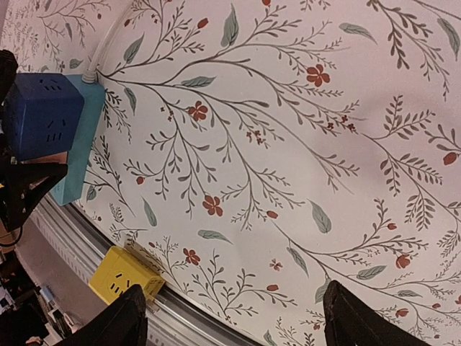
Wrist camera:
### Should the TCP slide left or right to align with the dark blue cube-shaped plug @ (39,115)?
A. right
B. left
B

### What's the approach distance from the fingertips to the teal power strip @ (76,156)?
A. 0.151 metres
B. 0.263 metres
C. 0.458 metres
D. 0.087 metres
A

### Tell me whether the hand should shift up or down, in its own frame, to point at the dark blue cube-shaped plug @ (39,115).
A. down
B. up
B

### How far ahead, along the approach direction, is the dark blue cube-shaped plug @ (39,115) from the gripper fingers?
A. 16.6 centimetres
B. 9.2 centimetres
B

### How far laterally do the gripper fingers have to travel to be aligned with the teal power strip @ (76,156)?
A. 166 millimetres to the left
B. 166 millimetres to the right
A

